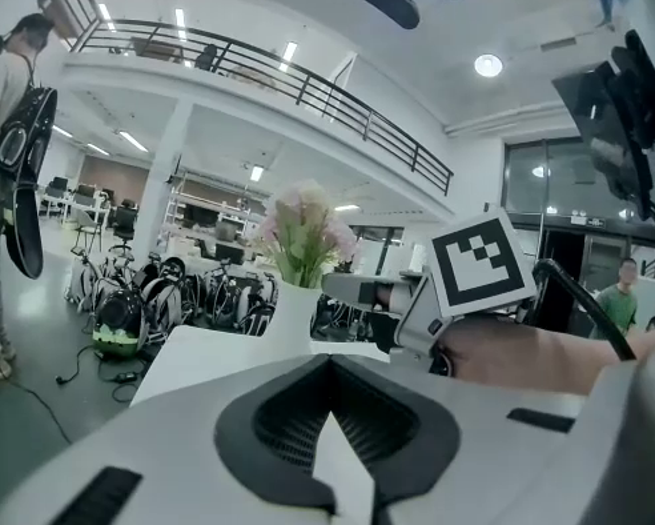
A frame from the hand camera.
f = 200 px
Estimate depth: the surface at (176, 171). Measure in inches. The surface at (176, 171) sits 78.6 in from the camera.
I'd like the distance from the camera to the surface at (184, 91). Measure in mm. The z-distance from the camera to the surface at (184, 91) is 1725 mm.
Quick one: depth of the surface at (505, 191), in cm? The camera is separated from the surface at (505, 191) by 331.1 cm.
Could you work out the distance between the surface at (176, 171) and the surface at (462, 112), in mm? The segment joining the surface at (176, 171) and the surface at (462, 112) has a length of 5996 mm.
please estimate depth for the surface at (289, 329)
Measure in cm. The camera sees the surface at (289, 329) at a depth of 24.8 cm.
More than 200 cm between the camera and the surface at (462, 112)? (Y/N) Y.
